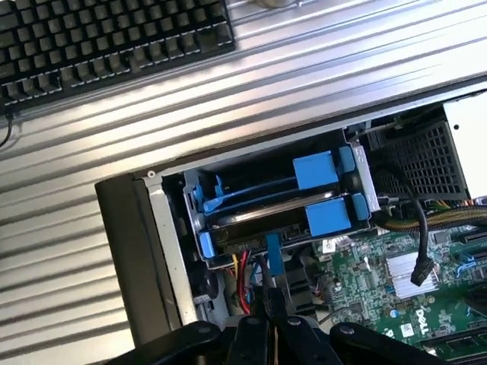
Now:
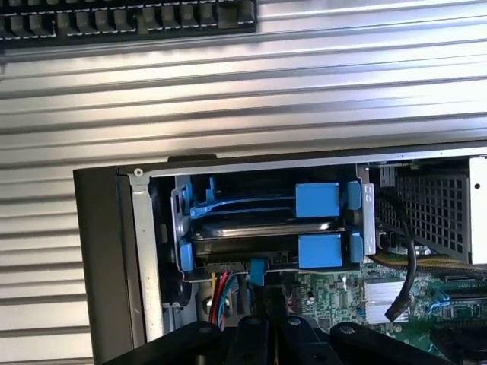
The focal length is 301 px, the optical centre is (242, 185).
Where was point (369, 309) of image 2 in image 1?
[397, 284]
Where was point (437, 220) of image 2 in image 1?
[433, 171]
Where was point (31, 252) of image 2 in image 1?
[65, 291]
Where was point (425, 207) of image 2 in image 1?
[420, 164]
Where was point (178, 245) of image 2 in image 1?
[197, 236]
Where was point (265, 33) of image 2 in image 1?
[245, 49]
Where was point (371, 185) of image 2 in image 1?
[361, 147]
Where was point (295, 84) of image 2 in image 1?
[280, 88]
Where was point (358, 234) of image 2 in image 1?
[359, 194]
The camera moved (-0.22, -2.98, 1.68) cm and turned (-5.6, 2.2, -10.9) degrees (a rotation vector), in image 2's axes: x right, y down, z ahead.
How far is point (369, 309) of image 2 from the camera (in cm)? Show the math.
Match in image 1: (397, 284)
Lens distortion: small
With the camera's turn undone = (397, 284) rotated by (5.6, -2.2, 10.9) degrees = (361, 276)
Shift in y = 276 − 309 = -33 px
Pixels from centre = 276 − 185 = 91 px
Depth = (focal length × move down − pixels from centre × move ahead) / shift = (301 × (-2.98) − 91 × 1.68) / (-33) = (-896.98 − 152.88) / (-33) = -1049.86 / (-33) = 31.8 cm
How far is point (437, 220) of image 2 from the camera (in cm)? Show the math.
Match in image 1: (433, 171)
Lens distortion: small
With the camera's turn undone = (433, 171) rotated by (5.6, -2.2, 10.9) degrees = (420, 177)
Shift in y = 177 − 220 = -43 px
Pixels from centre = 177 − 185 = -8 px
Depth = (focal length × move down − pixels from centre × move ahead) / shift = (301 × (-2.98) − (-8) × 1.68) / (-43) = (-896.98 − (-13.44)) / (-43) = -883.54 / (-43) = 20.5 cm
